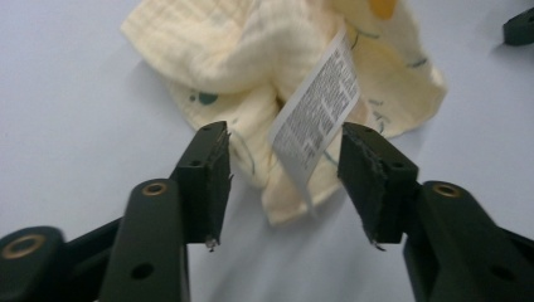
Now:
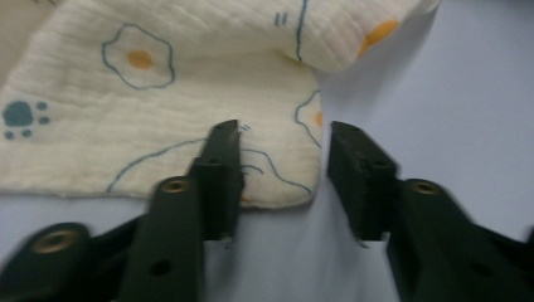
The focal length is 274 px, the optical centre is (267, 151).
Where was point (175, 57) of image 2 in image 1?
out of view
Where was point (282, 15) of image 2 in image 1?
out of view
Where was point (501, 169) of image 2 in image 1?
out of view
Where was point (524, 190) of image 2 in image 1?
out of view
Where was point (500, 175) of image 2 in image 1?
out of view
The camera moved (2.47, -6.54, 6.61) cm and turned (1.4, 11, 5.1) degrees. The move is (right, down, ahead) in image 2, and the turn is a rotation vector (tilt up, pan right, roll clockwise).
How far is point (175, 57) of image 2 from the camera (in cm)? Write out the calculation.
Match in image 1: out of view, so can't triangulate
Depth ≈ 11.5 cm
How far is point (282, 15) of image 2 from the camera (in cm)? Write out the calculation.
Match in image 1: out of view, so can't triangulate
Depth ≈ 10.2 cm
